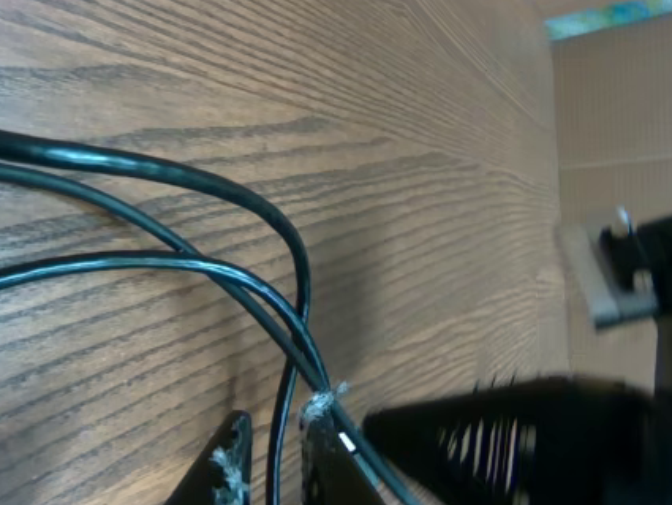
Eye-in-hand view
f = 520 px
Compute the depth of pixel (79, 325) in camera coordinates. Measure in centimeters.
~12.9 centimeters
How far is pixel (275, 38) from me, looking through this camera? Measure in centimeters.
~21.1 centimeters
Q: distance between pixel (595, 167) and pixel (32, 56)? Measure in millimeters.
~905 millimeters
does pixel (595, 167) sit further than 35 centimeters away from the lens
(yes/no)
yes
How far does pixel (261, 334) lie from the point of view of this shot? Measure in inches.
~7.7 inches
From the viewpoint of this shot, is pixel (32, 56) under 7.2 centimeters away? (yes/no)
no
